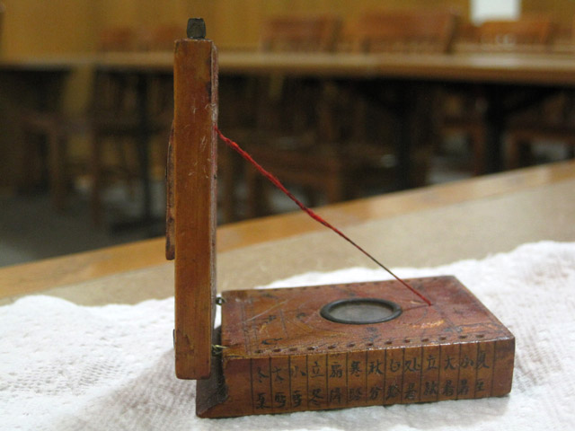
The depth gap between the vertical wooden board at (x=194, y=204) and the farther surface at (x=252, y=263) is 10.2 cm.
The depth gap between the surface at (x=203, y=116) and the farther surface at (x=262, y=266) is 10.2 cm.
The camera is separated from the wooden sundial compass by 34.1 cm.
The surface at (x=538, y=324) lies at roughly 36.4 cm from the camera.
